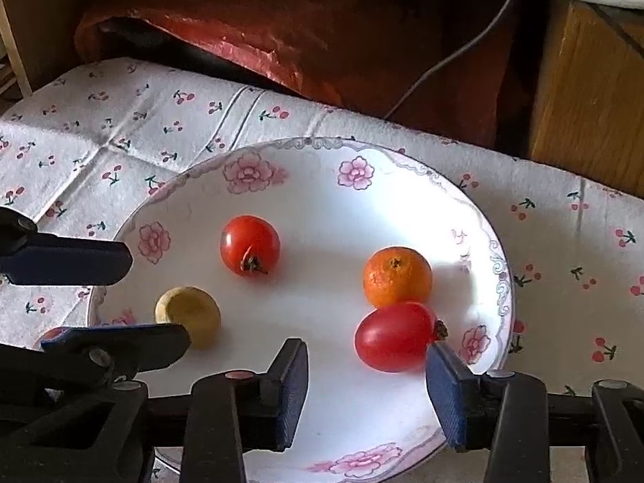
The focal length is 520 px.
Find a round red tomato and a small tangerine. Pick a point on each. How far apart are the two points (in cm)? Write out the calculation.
Round red tomato: pixel (249, 245), depth ≈ 23.1 cm
Small tangerine: pixel (396, 276), depth ≈ 21.7 cm
Offset across the image ≈ 6.7 cm
Depth offset = 23.1 - 21.7 = 1.4 cm
Distance = √(offset across the image² + depth offset²) = √(6.7² + 1.4²) = 6.8 cm
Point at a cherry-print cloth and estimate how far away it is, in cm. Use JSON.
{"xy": [642, 266], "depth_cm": 24.4}
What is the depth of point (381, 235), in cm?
25.8
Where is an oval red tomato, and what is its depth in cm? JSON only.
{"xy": [394, 337], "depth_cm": 19.6}
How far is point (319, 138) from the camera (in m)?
0.272
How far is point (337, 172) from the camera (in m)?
0.272
